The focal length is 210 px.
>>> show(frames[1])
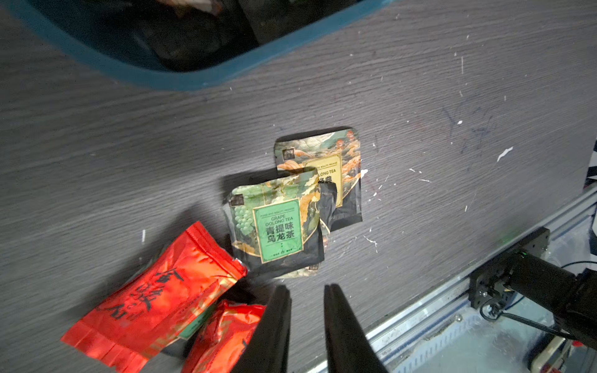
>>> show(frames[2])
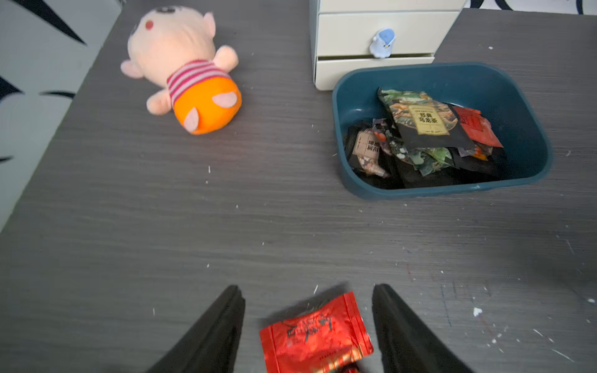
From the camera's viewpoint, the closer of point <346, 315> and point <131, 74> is point <346, 315>.
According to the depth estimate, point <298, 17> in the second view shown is 411 mm from the camera.
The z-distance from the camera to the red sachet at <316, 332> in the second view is 212 mm.
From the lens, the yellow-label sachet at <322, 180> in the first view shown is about 178 mm away.
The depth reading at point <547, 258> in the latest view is 260 mm.
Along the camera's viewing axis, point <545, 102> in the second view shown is 351 mm out.
